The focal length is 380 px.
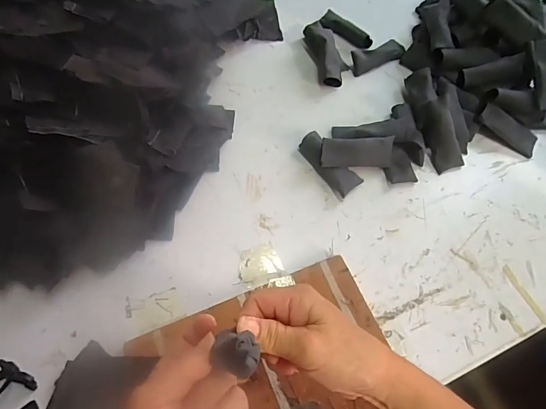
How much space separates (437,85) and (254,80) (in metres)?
0.291

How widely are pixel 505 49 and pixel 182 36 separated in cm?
49.2

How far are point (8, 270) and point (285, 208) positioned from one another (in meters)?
0.333

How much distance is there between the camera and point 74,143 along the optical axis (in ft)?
1.357

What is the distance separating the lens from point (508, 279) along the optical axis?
0.491 m

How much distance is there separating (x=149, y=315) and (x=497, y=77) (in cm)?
61.6

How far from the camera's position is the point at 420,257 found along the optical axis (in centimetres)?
50.0

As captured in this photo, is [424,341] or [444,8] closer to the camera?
[424,341]

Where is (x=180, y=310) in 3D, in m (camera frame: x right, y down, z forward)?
(-0.109, 0.126, 0.452)

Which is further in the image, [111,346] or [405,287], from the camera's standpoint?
[405,287]

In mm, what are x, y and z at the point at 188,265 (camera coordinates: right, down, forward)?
(-106, 77, 479)

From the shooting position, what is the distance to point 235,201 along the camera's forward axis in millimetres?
522

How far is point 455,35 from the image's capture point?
1.997 feet

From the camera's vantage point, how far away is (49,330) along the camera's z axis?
1.431 feet

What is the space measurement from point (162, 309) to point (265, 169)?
23.5 centimetres

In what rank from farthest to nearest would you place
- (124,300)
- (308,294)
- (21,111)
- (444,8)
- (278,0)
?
(278,0), (444,8), (124,300), (21,111), (308,294)

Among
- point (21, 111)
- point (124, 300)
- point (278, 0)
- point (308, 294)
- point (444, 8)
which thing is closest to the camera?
point (308, 294)

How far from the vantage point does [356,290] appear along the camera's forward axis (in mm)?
460

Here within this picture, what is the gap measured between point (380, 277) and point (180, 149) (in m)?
0.307

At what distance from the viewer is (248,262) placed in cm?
48.2

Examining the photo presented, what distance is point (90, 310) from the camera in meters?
0.445

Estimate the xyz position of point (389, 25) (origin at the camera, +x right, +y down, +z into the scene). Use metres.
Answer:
(0.215, -0.328, 0.700)
